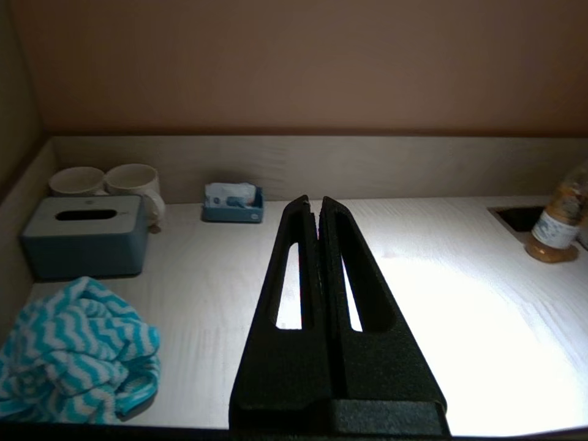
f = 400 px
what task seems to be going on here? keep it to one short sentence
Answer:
it's not clear yet, since the gripper is closed and isn't holding anything.
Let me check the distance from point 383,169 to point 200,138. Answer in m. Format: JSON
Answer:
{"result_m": 0.380}
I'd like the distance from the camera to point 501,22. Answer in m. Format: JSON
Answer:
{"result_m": 0.726}
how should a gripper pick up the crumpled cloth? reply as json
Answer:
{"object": "crumpled cloth", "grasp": "pinch a raised fold from above", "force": "gentle but firm", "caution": "lift slowly so it doesn't drag on nearby things"}
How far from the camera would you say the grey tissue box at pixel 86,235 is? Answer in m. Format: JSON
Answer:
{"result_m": 0.555}
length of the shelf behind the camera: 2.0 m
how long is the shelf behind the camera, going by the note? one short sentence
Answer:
the shelf behind the camera is 2.0 m long.
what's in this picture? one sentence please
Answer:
a black gripper points out over a pale wooden surface with a tissue box, two mugs, a crumpled striped cloth, a small blue tray and a bottle around the edges.
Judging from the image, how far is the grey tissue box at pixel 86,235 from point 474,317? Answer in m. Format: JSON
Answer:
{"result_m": 0.599}
